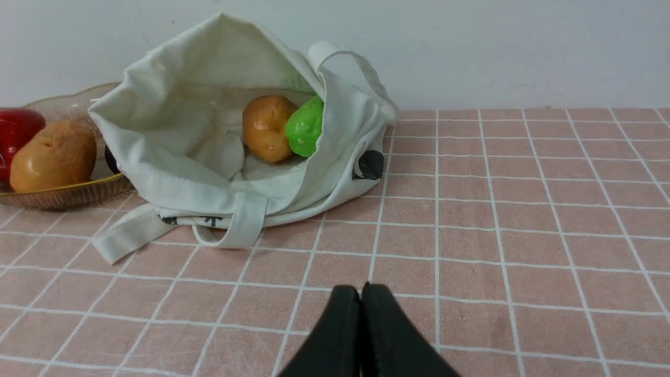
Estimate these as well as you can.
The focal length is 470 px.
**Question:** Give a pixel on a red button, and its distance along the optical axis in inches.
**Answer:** There isn't a red button in this view.

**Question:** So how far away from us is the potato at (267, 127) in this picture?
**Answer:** Around 18.3 inches

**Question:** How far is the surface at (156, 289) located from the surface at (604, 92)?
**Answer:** Around 21.1 inches

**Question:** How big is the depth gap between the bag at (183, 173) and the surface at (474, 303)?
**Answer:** Around 2.5 inches

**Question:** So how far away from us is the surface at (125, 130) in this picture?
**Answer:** Around 15.5 inches

